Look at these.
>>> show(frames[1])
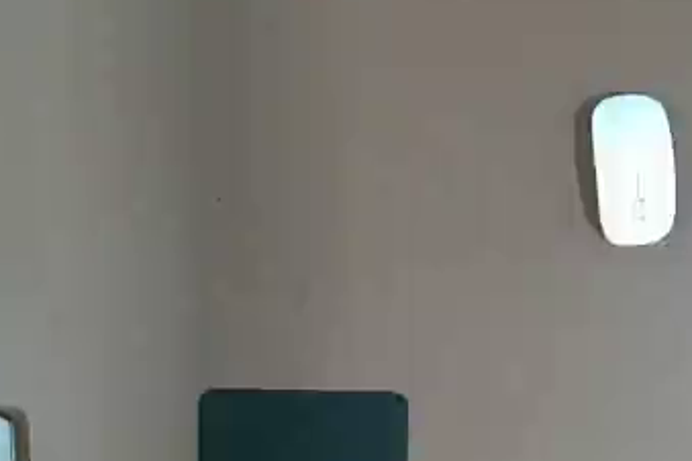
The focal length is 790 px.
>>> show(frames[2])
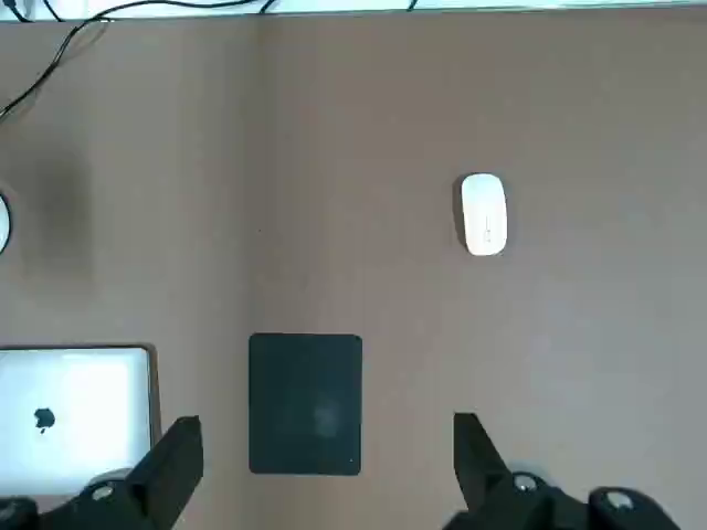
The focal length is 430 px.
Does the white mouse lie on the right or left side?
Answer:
right
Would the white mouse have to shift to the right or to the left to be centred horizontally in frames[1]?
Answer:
left
